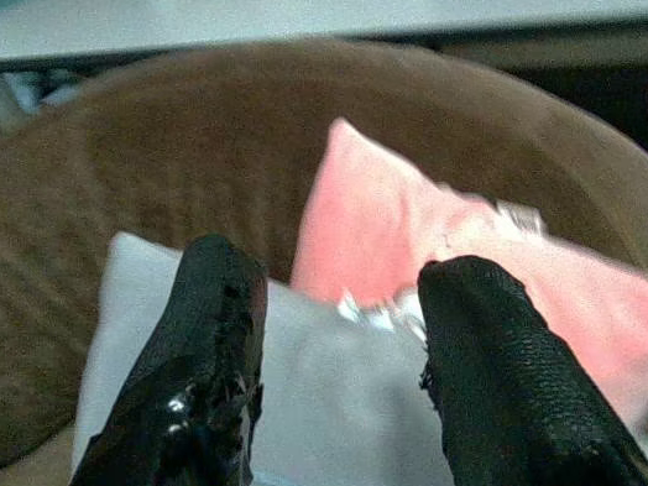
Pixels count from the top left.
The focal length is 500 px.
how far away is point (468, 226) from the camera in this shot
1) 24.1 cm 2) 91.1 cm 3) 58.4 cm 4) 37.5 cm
4

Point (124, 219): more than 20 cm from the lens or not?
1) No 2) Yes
2

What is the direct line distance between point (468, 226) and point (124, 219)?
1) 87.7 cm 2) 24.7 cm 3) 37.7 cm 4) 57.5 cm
3

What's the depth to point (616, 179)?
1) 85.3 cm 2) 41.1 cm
2

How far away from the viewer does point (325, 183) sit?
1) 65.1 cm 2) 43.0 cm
2

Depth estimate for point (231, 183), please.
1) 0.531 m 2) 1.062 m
1

